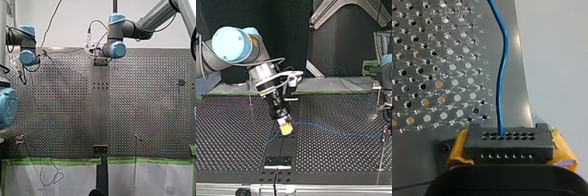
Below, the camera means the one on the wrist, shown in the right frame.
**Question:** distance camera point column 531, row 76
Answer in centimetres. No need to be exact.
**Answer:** 34 centimetres

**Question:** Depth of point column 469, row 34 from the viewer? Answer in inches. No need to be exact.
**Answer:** 13 inches

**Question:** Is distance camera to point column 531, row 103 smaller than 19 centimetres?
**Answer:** No

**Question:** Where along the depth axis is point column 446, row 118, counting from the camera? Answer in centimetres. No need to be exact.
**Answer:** 31 centimetres

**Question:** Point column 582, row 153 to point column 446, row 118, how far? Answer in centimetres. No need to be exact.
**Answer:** 20 centimetres

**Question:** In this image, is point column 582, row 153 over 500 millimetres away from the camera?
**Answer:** No

